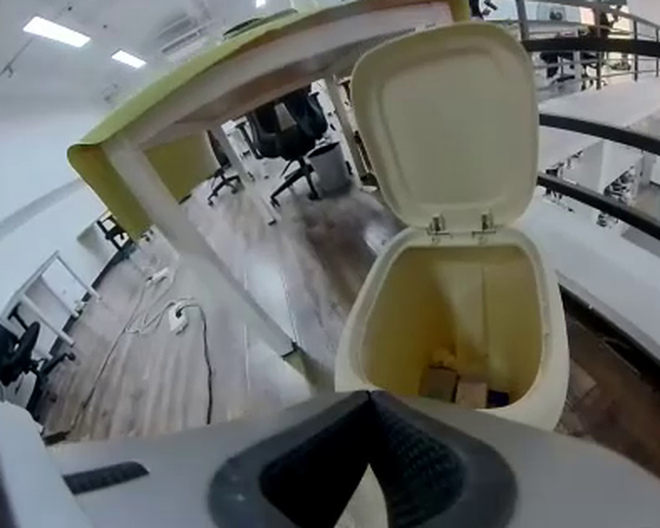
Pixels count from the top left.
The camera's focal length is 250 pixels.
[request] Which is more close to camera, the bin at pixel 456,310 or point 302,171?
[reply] The bin at pixel 456,310
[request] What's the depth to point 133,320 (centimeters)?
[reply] About 158.1 centimeters
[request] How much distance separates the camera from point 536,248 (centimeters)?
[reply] About 22.3 centimeters
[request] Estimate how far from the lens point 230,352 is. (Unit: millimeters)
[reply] About 927 millimeters
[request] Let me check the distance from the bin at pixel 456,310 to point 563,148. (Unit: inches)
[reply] About 76.9 inches
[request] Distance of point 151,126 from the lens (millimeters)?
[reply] About 388 millimeters
